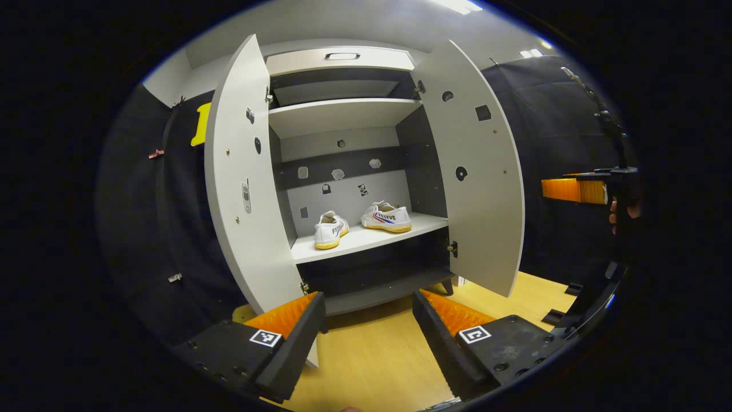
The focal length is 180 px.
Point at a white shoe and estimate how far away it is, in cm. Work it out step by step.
Location: (331, 228)
Endpoints: (316, 223), (339, 239)
Size in pixels = sqrt((339 - 316)^2 + (239 - 223)^2) = 28 px
Real size: about 7.5 cm
Depth = focal length * real size / size in pixels = 180 * 7.5 / 28 = 48.2 cm
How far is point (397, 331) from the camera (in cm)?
40.8
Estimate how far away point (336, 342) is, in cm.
38.8
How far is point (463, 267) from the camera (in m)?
0.455
